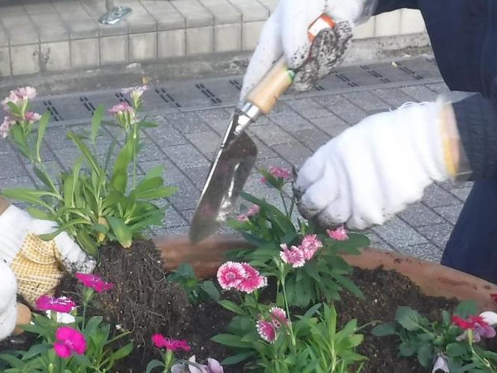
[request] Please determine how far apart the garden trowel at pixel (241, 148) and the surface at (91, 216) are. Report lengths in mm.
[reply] Around 169 millimetres.
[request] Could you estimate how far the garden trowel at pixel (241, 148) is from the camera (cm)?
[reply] Around 145.1 centimetres.
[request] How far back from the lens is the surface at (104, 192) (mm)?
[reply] Around 1425 millimetres.
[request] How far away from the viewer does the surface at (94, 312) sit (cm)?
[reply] Around 138.0 centimetres.
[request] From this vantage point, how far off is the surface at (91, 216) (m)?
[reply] Around 1.417 metres.
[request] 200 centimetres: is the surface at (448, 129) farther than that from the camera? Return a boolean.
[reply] False
